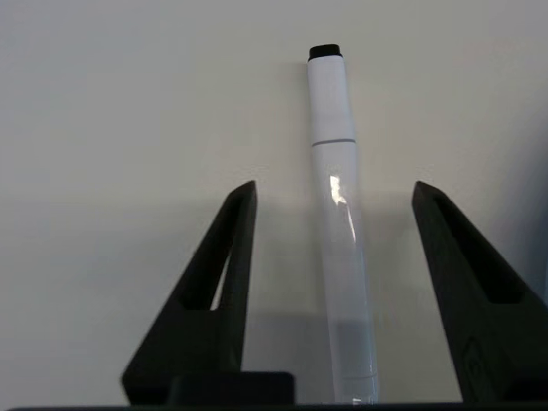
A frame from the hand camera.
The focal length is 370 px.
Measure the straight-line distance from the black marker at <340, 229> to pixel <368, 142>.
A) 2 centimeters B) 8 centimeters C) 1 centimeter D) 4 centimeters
D
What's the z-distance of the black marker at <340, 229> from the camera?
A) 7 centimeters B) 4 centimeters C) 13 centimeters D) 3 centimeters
C
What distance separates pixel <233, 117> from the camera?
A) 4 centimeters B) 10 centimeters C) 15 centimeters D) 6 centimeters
C
